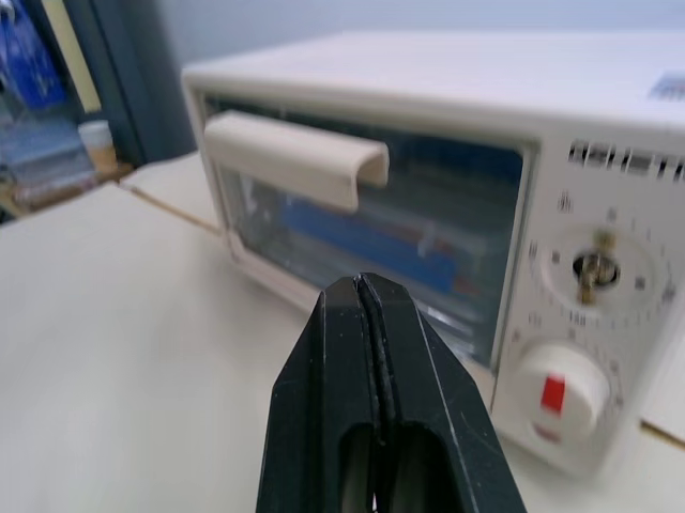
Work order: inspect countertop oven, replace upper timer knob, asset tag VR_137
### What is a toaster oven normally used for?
Toasting and heating food

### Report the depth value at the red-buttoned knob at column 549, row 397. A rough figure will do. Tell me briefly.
18 cm.

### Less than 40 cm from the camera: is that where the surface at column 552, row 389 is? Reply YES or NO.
YES

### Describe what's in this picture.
A black gripper points at a white toaster oven with its door closed on a pale surface, with a paper cup and some blue items in the blurry background.

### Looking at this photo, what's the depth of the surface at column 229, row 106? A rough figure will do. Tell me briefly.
Depth: 31 cm.

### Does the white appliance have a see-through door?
Yes, its front door has a clear window.

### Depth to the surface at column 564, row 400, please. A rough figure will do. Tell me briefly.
Looks like 18 cm.

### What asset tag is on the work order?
The asset tag is VR_137.

